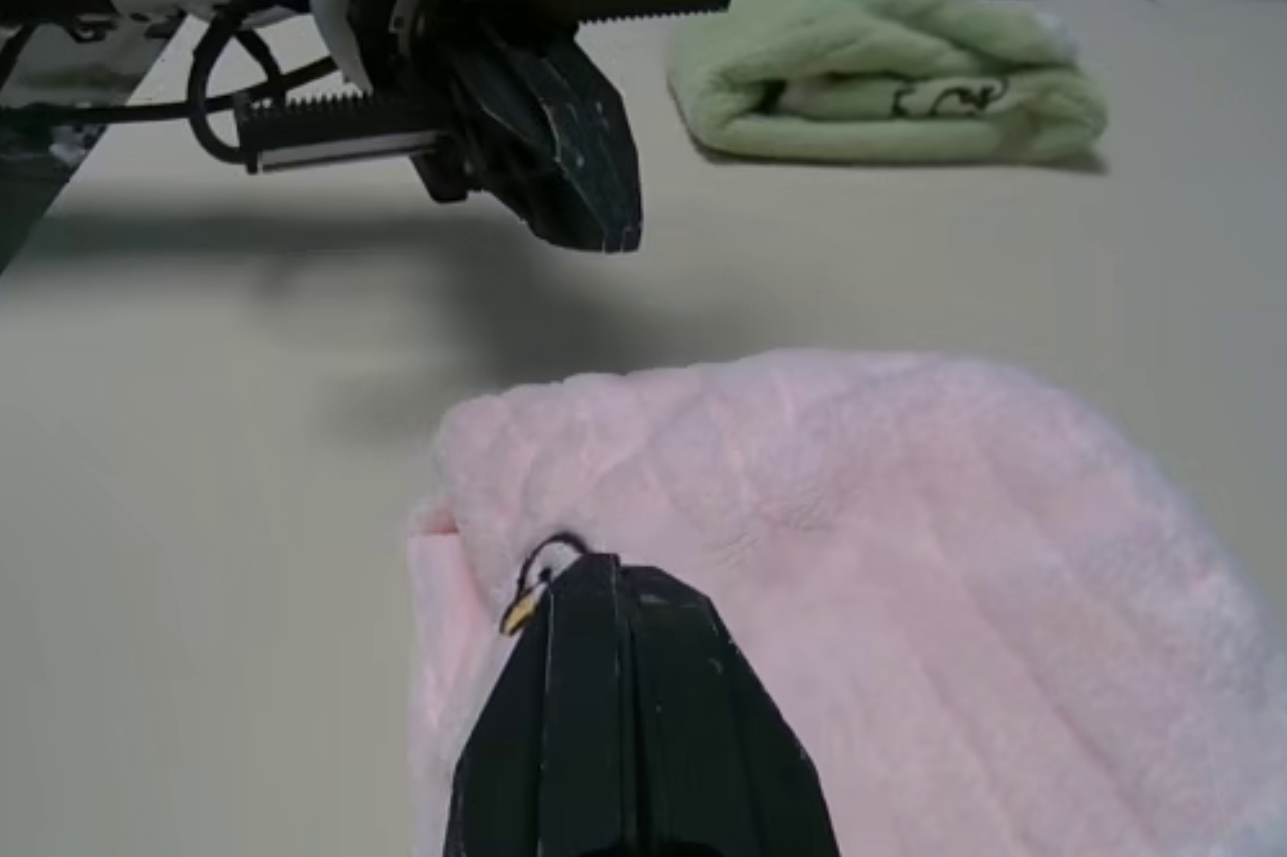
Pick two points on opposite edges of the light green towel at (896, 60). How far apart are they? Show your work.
Actual span ≈ 16.7 cm
Endpoints: (670, 60), (1072, 60)
Span in pixels = 1072 − 670 = 402 px
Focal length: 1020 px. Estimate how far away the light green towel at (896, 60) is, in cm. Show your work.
Distance from the camera = focal length × actual span ÷ span in pixels = 1020 × 16.7 ÷ 402 = 42.4 cm
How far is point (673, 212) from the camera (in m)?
0.376
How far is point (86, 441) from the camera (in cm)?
26.0
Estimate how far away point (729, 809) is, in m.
0.081
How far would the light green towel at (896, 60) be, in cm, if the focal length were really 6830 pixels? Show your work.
Distance from the camera = focal length × actual span ÷ span in pixels = 6830 × 16.7 ÷ 402 = 283.7 cm
